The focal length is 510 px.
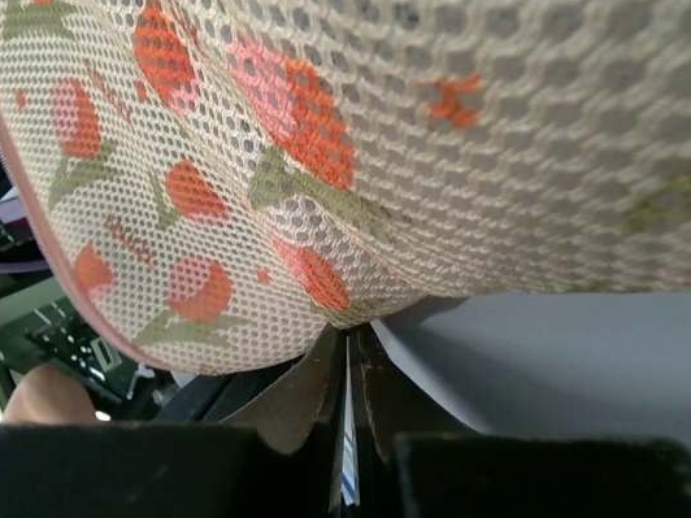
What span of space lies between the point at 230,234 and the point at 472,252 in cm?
6.1

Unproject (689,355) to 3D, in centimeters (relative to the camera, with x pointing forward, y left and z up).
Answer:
(6.3, -4.4, -1.2)

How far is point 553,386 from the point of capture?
0.092 meters

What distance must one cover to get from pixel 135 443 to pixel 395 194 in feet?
0.152

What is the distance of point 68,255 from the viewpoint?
0.129 meters

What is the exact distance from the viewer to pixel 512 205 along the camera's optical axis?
0.196 feet

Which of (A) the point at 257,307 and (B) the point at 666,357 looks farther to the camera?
(A) the point at 257,307

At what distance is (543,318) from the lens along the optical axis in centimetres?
8.6

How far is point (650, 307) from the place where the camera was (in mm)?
65

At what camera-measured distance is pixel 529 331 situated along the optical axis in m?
0.091

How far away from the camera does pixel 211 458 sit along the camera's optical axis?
33 millimetres

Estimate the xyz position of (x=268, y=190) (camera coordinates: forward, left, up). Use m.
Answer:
(0.091, 0.014, 0.012)

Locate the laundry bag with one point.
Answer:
[272, 99]

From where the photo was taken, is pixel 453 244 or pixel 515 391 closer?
pixel 453 244

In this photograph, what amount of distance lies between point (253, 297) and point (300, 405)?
0.045 metres

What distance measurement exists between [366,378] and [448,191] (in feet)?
0.157

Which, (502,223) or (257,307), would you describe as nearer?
(502,223)

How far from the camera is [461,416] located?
0.439 feet
